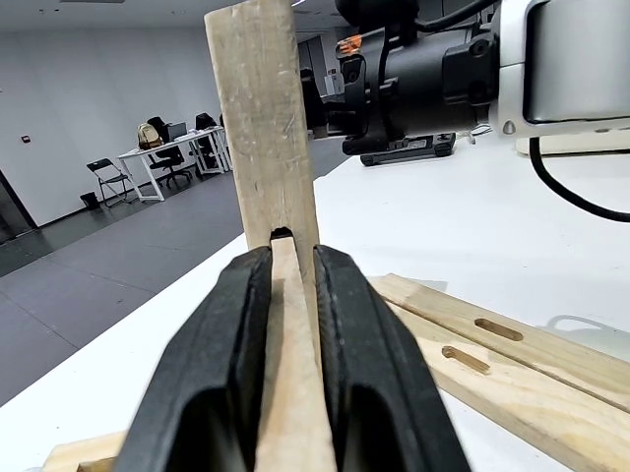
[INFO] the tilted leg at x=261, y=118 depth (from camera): 12.1 centimeters
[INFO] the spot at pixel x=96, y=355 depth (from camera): 37.4 centimeters
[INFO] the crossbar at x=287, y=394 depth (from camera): 6.1 centimeters
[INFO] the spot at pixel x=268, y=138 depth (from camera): 12.2 centimeters
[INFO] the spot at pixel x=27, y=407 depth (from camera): 31.8 centimeters
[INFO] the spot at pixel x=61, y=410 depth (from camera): 30.6 centimeters
